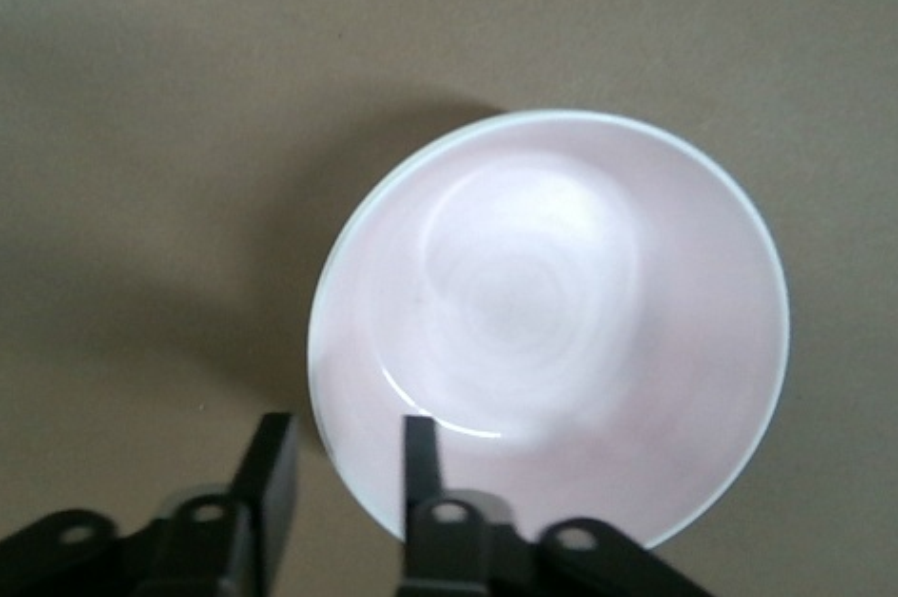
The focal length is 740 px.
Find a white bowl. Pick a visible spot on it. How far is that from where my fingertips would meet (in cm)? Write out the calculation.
Where the fingertips would meet: at (347, 488), depth: about 16.4 cm
White bowl: at (554, 286), depth: about 20.9 cm
Ahead = object depth - fingertip depth = 20.9 - 16.4 = 4.5 cm
Right of the fingertips: about 5.6 cm
Down from the fingertips: about -4.1 cm
Straight-line distance = sqrt(ahead^2 + right^2 + down^2) = sqrt(4.5^2 + 5.6^2 + (-4.1)^2) = 8.3 cm
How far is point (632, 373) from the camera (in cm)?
21.1
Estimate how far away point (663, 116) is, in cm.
21.7
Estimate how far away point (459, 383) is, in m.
0.209
